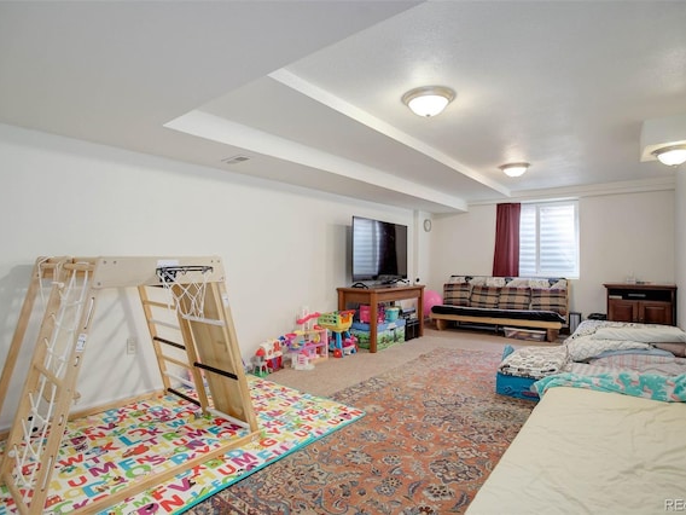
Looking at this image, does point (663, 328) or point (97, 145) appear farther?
point (663, 328)

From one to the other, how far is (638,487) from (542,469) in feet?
1.04

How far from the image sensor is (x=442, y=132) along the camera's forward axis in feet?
11.2

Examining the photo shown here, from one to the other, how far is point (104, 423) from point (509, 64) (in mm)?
3492

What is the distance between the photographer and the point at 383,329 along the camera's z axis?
16.1ft

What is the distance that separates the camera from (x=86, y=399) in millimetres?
2859

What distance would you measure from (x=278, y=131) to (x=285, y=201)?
1.32 m

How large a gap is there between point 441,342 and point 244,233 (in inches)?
121

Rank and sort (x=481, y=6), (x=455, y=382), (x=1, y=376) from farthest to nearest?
(x=455, y=382), (x=1, y=376), (x=481, y=6)

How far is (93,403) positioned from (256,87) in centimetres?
257

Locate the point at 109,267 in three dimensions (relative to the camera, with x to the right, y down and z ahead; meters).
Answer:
(-1.17, 0.05, 1.94)

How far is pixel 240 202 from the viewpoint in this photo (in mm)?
3922

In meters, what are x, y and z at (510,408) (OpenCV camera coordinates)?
(1.28, 1.15, 2.85)

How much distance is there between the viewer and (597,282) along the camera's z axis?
226 inches

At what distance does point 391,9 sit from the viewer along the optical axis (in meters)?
1.38

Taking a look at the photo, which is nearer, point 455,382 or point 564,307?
point 455,382

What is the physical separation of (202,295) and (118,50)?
143 cm

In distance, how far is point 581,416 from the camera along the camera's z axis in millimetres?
1936

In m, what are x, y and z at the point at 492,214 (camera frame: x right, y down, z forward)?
(2.67, -0.77, 6.67)

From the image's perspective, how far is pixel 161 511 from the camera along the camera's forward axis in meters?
1.73

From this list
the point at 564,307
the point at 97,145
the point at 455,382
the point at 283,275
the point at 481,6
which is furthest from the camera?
the point at 564,307

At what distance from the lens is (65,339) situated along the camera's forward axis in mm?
2762

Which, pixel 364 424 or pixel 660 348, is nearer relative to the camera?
pixel 364 424
